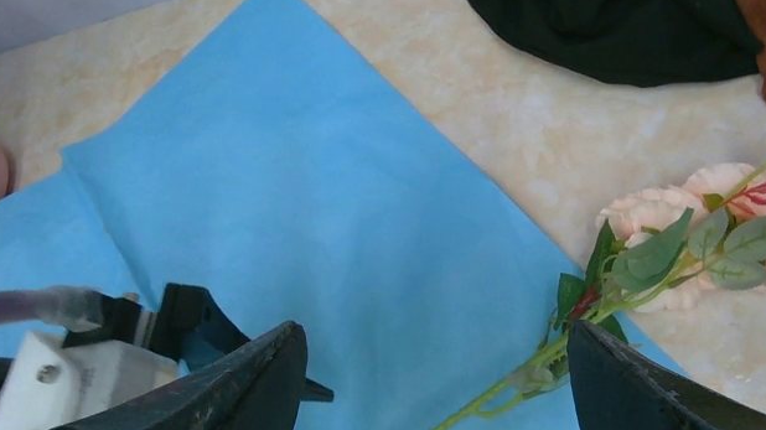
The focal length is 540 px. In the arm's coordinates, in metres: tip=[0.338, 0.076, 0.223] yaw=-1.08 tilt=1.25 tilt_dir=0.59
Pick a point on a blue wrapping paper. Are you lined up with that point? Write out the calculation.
Blue wrapping paper: at (273, 187)
Where the gripper would land if lowered straight down: (539, 403)
Offset right in the image ≈ -0.206 m
Offset up in the image ≈ 0.177 m
Image right, in the arm's axes = (cos(yaw), sin(yaw)) = (cos(-1.08), sin(-1.08)) = (0.471, -0.882)
Image up, in the arm's axes = (-sin(yaw), cos(yaw)) = (0.882, 0.471)
Move = offset right × image right + offset up × image up = -0.206 × (0.471, -0.882) + 0.177 × (0.882, 0.471) = (0.059, 0.265) m
New position = tip + move = (0.338, 0.076) + (0.059, 0.265) = (0.397, 0.341) m
Distance to move = √(0.059² + 0.265²) = 0.271 m
Lined up (within 0.02 m)? 0.271 ≥ 0.02, so no
